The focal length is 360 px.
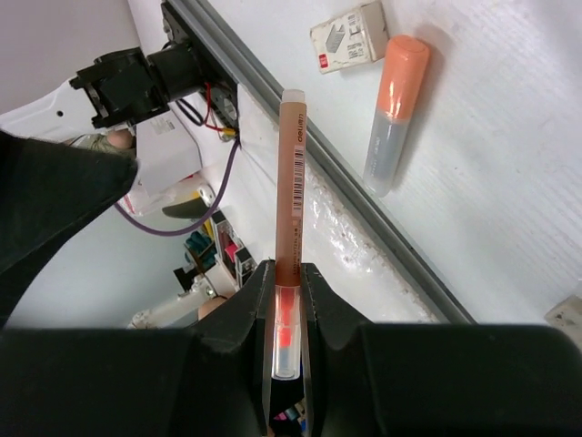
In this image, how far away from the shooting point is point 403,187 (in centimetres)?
25.7

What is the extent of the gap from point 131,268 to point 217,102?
2.684 m

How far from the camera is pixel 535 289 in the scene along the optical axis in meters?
0.201

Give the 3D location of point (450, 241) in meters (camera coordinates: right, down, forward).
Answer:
(0.111, 0.017, 0.242)

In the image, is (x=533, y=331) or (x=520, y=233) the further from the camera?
(x=520, y=233)

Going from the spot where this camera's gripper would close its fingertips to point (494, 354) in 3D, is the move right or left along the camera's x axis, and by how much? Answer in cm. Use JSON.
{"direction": "right", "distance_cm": 1.9}

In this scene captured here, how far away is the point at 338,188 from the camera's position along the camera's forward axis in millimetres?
341

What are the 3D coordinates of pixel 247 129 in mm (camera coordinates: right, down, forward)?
(-51, -112, 461)

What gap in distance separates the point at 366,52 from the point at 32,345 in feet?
0.691

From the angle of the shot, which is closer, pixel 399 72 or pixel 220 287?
pixel 399 72

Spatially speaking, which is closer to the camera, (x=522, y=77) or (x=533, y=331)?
(x=533, y=331)

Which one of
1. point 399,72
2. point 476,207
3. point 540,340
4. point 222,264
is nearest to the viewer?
point 540,340

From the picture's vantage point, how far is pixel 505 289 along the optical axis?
0.724 ft

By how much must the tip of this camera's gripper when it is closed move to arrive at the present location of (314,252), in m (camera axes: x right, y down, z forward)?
(0.035, 0.026, 0.323)

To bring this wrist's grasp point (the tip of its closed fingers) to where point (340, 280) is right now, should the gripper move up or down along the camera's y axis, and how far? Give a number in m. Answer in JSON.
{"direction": "down", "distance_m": 0.058}

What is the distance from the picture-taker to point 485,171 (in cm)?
19.3

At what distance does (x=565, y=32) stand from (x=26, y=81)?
0.809 meters

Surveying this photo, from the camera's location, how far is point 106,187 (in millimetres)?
124

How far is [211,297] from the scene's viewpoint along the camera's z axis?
3.593 ft

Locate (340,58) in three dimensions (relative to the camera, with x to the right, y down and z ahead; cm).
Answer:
(3.3, -9.9, 22.3)

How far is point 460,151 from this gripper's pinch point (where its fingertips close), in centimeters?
12.4

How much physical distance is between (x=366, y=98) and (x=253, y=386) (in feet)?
0.721

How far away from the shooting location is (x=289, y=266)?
0.137m

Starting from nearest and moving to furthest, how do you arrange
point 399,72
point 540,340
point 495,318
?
point 540,340 → point 399,72 → point 495,318

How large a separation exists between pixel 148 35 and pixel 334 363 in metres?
0.736

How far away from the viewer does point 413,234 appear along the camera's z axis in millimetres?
274

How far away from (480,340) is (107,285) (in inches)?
125.15
